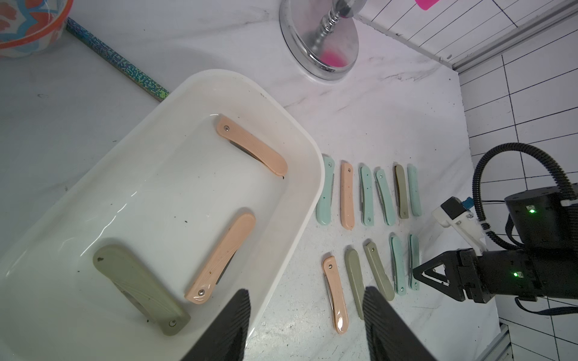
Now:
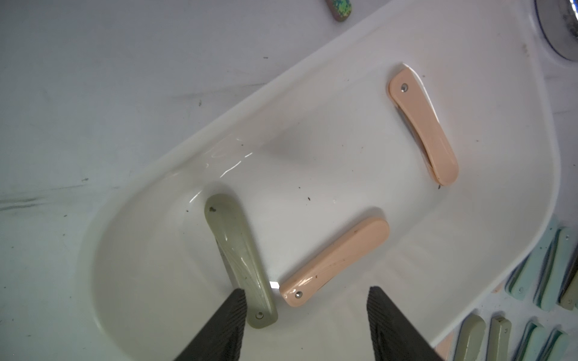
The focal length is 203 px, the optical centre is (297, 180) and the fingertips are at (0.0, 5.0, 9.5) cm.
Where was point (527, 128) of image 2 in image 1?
[293, 130]
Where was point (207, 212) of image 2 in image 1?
[96, 264]
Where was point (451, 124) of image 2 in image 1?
[269, 138]
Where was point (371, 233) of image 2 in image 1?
[241, 225]
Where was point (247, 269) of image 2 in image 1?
[148, 291]
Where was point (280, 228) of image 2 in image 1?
[169, 250]
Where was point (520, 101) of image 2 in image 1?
[282, 118]
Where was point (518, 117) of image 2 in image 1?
[287, 126]
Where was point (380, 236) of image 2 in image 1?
[248, 225]
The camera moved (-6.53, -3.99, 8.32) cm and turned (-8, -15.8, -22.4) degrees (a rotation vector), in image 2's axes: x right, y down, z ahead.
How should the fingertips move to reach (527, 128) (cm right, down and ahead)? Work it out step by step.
In image 1: (293, 130)
Lens distortion: small
With the camera's turn undone = (293, 130) rotated by (8, 15.8, 22.4) degrees = (377, 110)
Shift in x = 377 - 527 = -150 px
Pixels from centre = 377 - 297 = 80 px
Depth = (focal length * move right - pixels from centre * move ahead) / shift = (203 * (-6.53) - 80 * 8.32) / (-150) = (-1325.59 - 665.6) / (-150) = -1991.19 / (-150) = 13.3 cm
Right of the camera ≈ 15.1 cm
Down from the camera ≈ -3.2 cm
From the fingertips = (right, down, depth) - fingertips = (15.1, -3.2, 13.3) - (0.0, 5.0, 9.5) = (15.1, -8.2, 3.8) cm
If I closed now, would that point be between the fingertips? no
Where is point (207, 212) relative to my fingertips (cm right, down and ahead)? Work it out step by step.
In image 1: (96, 264)
Lens distortion: small, but non-square pixels can throw off triangulation
Depth ≈ 12.9 cm
Right of the camera ≈ -5.8 cm
Down from the camera ≈ 1.9 cm
From the fingertips = (right, down, depth) - fingertips = (-5.8, 1.9, 12.9) - (0.0, 5.0, 9.5) = (-5.8, -3.1, 3.4) cm
If I closed now, would that point be between the fingertips? no
